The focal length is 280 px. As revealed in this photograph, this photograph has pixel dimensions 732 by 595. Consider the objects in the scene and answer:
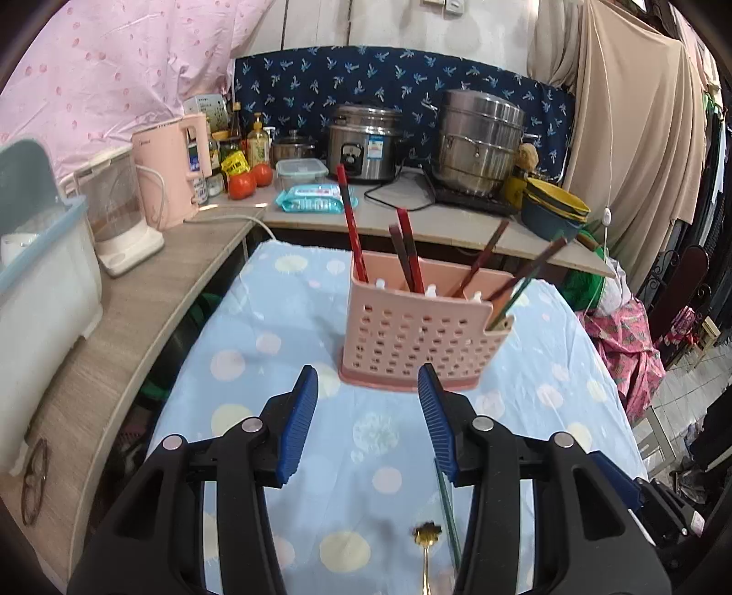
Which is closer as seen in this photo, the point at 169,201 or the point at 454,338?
the point at 454,338

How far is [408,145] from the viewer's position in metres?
1.047

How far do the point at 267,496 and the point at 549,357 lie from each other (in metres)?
0.454

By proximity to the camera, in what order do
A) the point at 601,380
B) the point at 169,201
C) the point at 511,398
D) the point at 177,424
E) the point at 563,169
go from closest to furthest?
the point at 177,424
the point at 511,398
the point at 601,380
the point at 169,201
the point at 563,169

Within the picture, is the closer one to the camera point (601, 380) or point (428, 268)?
point (428, 268)

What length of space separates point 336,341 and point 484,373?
213 mm

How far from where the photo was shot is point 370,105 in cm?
74.7

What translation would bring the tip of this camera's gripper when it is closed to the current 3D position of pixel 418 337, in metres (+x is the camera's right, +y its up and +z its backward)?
(0.053, -0.006, -0.151)

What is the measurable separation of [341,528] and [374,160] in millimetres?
895

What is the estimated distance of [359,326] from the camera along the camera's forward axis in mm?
277

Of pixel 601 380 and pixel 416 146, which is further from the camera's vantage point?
pixel 416 146

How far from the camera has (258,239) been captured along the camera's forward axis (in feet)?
2.154

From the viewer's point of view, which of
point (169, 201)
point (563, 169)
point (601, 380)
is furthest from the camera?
point (563, 169)

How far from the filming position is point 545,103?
77.3cm

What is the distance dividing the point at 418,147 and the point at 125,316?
45.20 inches

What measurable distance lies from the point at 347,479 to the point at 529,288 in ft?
1.762

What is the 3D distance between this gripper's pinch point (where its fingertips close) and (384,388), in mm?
213

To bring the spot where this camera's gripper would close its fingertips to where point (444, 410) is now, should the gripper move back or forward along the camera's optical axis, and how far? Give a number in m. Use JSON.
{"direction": "back", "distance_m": 0.045}

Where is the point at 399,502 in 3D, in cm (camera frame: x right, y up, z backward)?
(3.3, -20.4, -22.5)

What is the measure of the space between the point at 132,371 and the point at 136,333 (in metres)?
0.066

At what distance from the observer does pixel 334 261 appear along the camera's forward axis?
53.1 cm

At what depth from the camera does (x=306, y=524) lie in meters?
0.197

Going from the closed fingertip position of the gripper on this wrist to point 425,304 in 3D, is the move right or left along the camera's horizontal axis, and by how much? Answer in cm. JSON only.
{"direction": "right", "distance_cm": 5.3}

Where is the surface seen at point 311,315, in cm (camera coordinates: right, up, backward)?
(-8.1, -2.7, -41.0)

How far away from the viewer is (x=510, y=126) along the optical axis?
0.625 m

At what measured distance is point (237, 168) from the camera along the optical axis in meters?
0.807

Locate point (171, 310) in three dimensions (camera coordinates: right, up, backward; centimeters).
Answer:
(-27.5, -1.9, -32.8)
